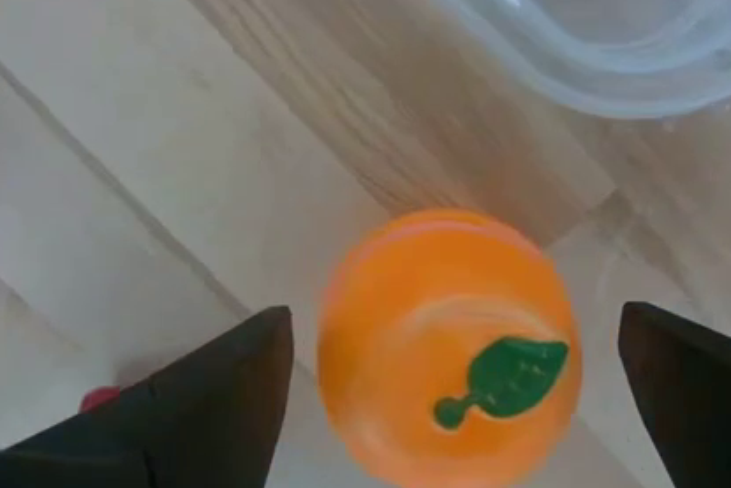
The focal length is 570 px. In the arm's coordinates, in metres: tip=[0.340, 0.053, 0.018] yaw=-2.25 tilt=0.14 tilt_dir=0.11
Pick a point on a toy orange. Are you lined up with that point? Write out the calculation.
Toy orange: at (450, 349)
Going straight down, the gripper lands at: (459, 325)
Offset right in the image ≈ -0.002 m
Offset up in the image ≈ 0.001 m
Image right, in the arm's axes = (cos(yaw), sin(yaw)) = (cos(-2.25), sin(-2.25)) = (-0.628, -0.778)
Image up, in the arm's axes = (-sin(yaw), cos(yaw)) = (0.778, -0.628)
Move = offset right * image right + offset up * image up = -0.002 * (-0.628, -0.778) + 0.001 * (0.778, -0.628) = (0.002, 0.001) m
New position = tip + move = (0.340, 0.053) + (0.002, 0.001) = (0.342, 0.054) m
Distance to move = sqrt(0.002^2 + 0.001^2) = 0.002 m
Lined up (within 0.02 m)? 0.002 < 0.02, so yes
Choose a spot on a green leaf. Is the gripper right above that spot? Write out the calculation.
Green leaf: at (516, 365)
Going straight down, the gripper lands at: (459, 325)
Offset right in the image ≈ 0.010 m
Offset up in the image ≈ -0.001 m
Image right, in the arm's axes = (cos(yaw), sin(yaw)) = (cos(-2.25), sin(-2.25)) = (-0.628, -0.778)
Image up, in the arm's axes = (-sin(yaw), cos(yaw)) = (0.778, -0.628)
Move = offset right * image right + offset up * image up = 0.010 * (-0.628, -0.778) + (-0.001) * (0.778, -0.628) = (-0.007, -0.007) m
New position = tip + move = (0.340, 0.053) + (-0.007, -0.007) = (0.333, 0.046) m
Distance to move = sqrt((-0.007)^2 + (-0.007)^2) = 0.010 m
Lined up (within 0.02 m)? 0.010 < 0.02, so yes
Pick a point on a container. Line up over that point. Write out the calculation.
Container: at (642, 6)
Going straight down, the gripper lands at: (459, 325)
Offset right in the image ≈ 0.036 m
Offset up in the image ≈ 0.060 m
Image right, in the arm's axes = (cos(yaw), sin(yaw)) = (cos(-2.25), sin(-2.25)) = (-0.628, -0.778)
Image up, in the arm's axes = (-sin(yaw), cos(yaw)) = (0.778, -0.628)
Move = offset right * image right + offset up * image up = 0.036 * (-0.628, -0.778) + 0.060 * (0.778, -0.628) = (0.024, -0.066) m
New position = tip + move = (0.340, 0.053) + (0.024, -0.066) = (0.364, -0.013) m
Distance to move = sqrt(0.024^2 + (-0.066)^2) = 0.070 m
Lined up before the move (within 0.02 m)? 0.070 >= 0.02, so no
